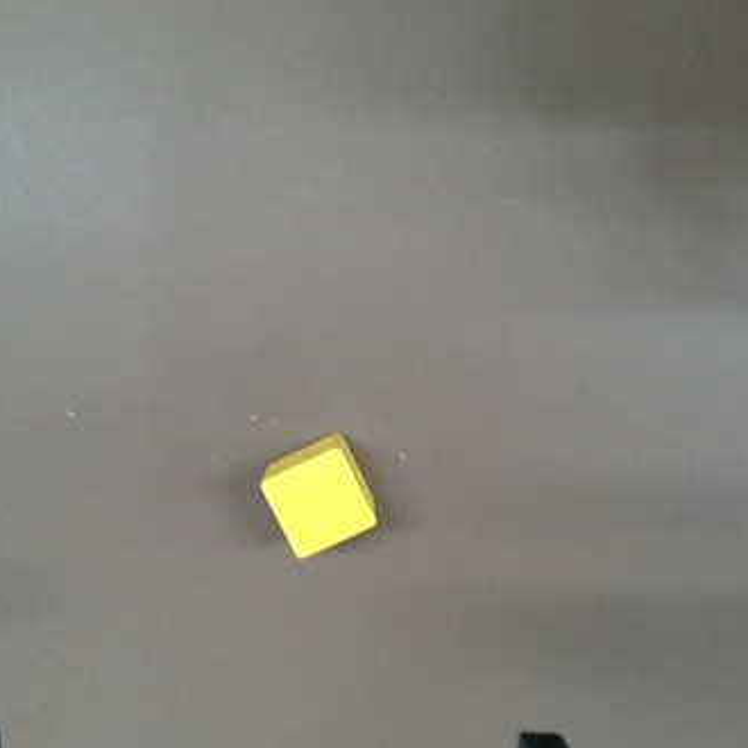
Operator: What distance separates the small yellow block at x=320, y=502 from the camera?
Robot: 48.0 centimeters.
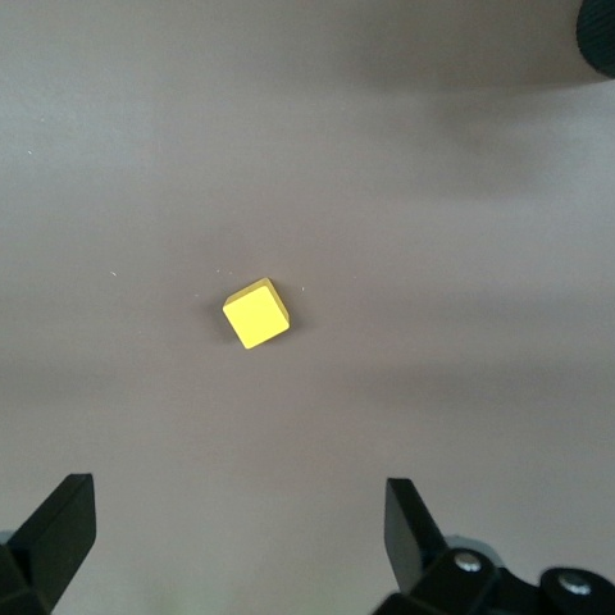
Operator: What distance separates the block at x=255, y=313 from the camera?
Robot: 48.0 centimeters.
